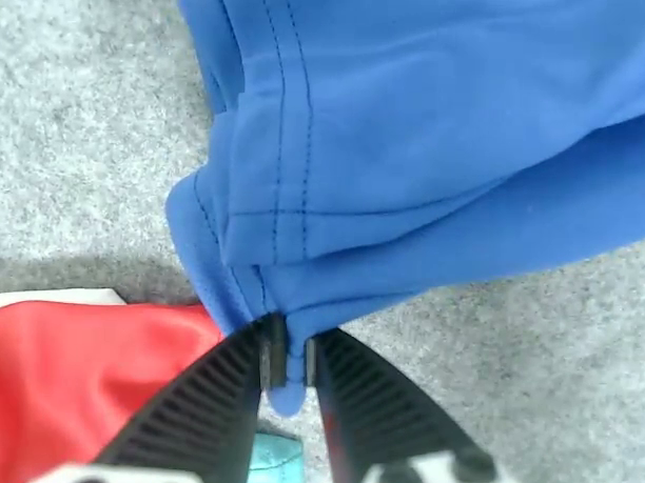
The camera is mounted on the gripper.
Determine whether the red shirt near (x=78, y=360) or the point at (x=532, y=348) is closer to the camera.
The red shirt near (x=78, y=360)
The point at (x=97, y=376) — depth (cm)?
~16.2 cm
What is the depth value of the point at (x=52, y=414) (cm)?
~16.6 cm
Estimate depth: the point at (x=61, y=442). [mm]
~167 mm
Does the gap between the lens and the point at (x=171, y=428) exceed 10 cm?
Nope
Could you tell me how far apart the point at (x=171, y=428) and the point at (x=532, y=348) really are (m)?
~0.162 m
